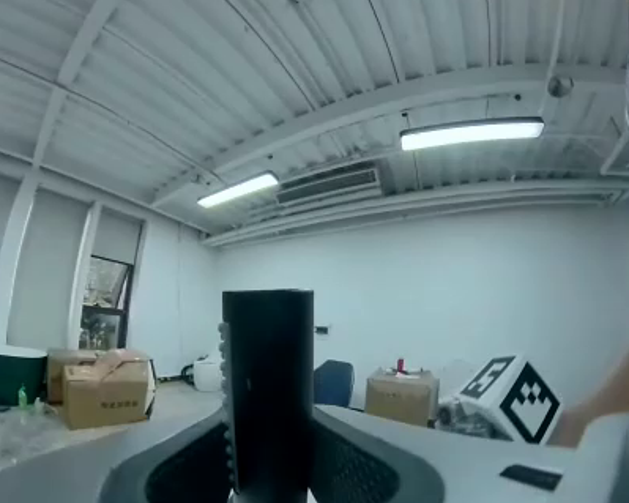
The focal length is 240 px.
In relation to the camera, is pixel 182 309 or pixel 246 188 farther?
pixel 182 309

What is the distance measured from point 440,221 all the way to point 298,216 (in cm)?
179.0

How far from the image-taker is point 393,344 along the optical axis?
2.69 m

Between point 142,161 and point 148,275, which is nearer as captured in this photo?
point 142,161

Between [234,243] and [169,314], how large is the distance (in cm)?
171.1

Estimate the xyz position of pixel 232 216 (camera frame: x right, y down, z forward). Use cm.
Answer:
(-132.7, -60.1, 377.0)

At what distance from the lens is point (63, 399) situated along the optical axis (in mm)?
1082

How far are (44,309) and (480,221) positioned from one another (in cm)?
535.0

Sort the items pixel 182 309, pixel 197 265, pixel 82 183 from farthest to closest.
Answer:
pixel 197 265 > pixel 182 309 > pixel 82 183

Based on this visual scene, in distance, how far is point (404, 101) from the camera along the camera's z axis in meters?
1.67

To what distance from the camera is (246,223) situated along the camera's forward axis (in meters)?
3.80

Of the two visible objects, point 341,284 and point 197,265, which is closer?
point 341,284

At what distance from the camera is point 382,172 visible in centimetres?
282.9

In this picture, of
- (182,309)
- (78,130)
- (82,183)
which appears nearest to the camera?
(78,130)

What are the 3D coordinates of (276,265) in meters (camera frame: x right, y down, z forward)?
(-0.587, 0.216, 3.681)

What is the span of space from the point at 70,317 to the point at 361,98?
3.89m

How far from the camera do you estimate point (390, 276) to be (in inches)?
116.78

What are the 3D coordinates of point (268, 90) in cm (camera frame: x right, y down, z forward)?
(-31.4, -131.0, 176.3)

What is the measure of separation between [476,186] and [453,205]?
376 millimetres

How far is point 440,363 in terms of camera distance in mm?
2418

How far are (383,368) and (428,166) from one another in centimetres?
237.3

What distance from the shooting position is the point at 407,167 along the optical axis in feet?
8.90

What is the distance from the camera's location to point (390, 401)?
1.81 m
